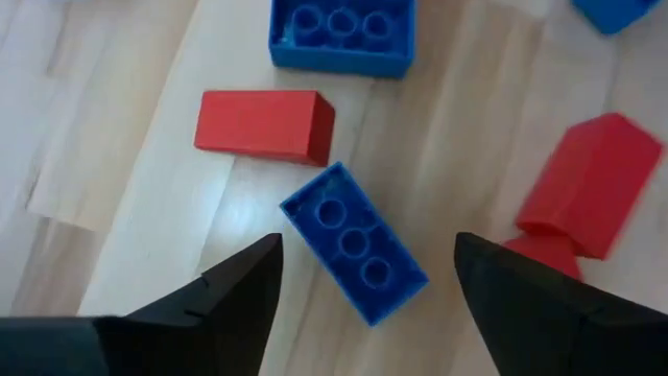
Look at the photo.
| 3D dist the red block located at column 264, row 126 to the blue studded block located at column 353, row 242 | 6.4 cm. |
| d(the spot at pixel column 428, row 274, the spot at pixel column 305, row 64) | 11.7 cm. |
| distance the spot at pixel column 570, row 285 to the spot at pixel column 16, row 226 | 21.2 cm. |
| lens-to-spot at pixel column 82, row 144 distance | 15.8 cm. |
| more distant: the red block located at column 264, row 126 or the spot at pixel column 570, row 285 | The red block located at column 264, row 126. |
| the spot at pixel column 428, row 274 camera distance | 16.7 cm. |
